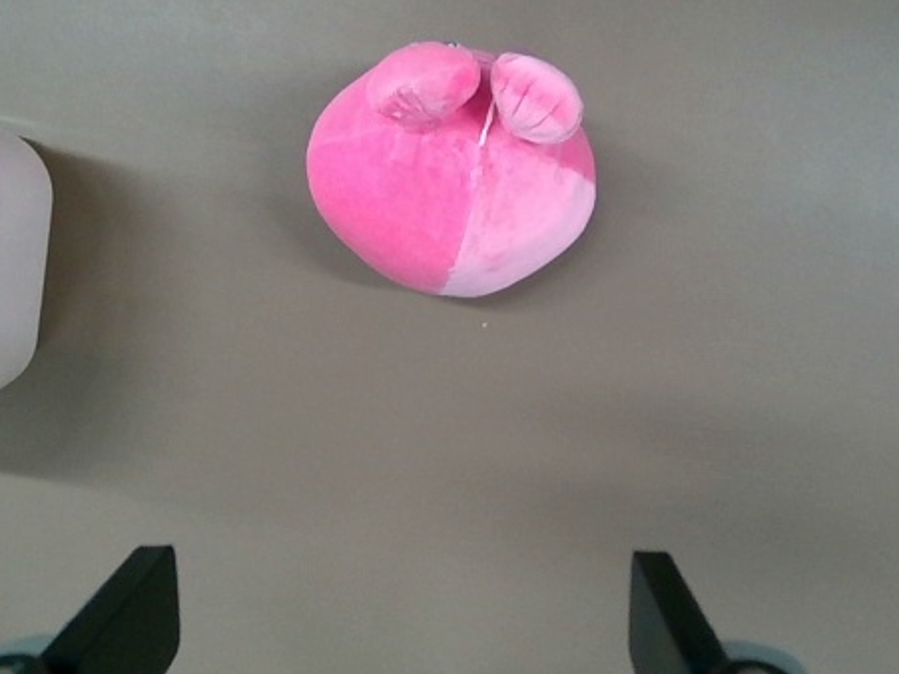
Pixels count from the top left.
**Would the toy at (x=451, y=166) make it through a 10 centimeters-wide passage?
[A] Yes
[B] No**
B

**At what distance from the camera does the toy at (x=451, y=166) appear?
[A] 93.6 centimeters
[B] 423.6 centimeters
[C] 199.1 centimeters
[D] 44.0 centimeters**
D

